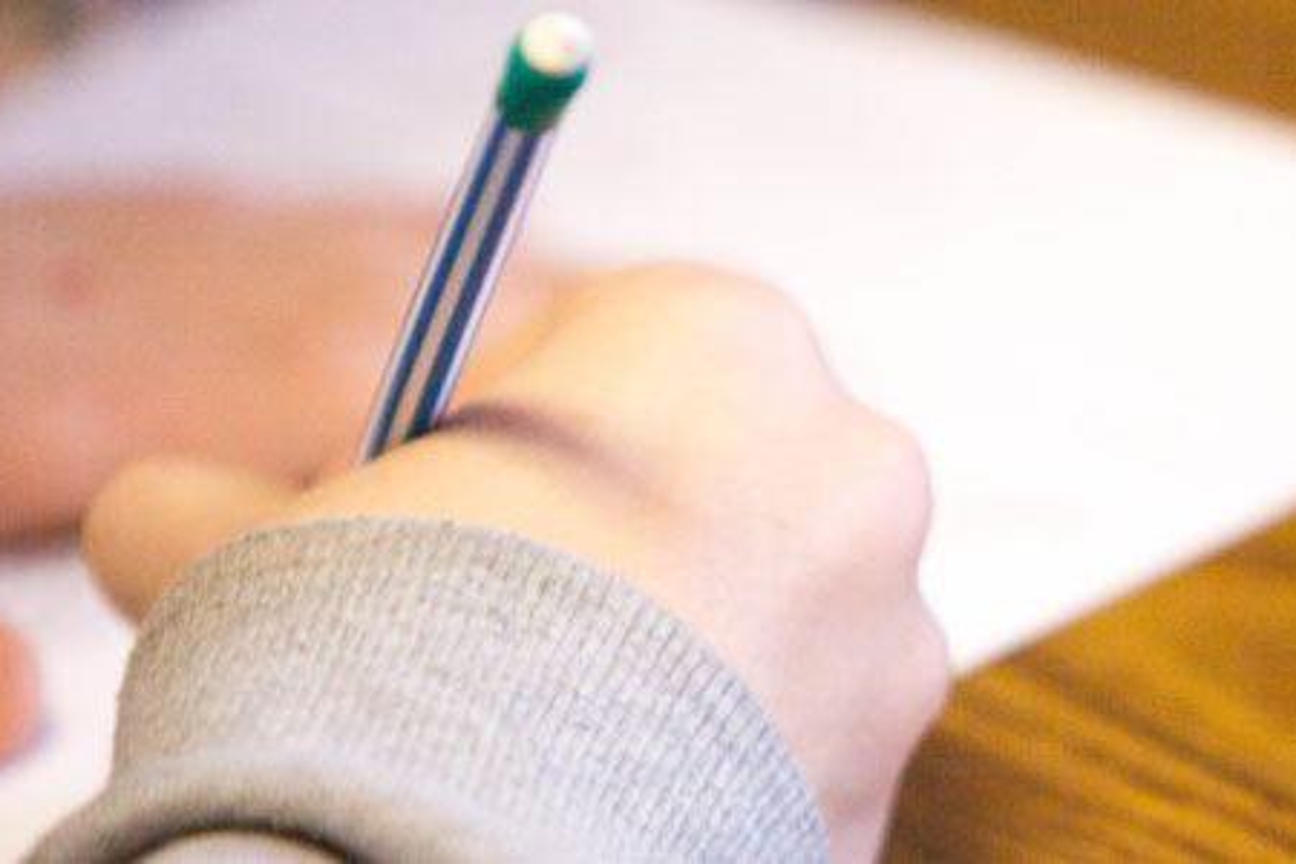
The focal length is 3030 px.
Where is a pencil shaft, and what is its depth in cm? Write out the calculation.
Pixel: (456, 286)
Edges: (370, 459), (519, 128)
Size in the image = sqrt((519 - 370)^2 + (459 - 128)^2) = 363 px
Actual size ≈ 6.5 cm
Distance = focal length * actual size / size in the image = 3030 * 6.5 / 363 = 54.3 cm
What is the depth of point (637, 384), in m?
0.59
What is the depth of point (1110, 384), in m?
0.77
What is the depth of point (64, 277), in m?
0.81
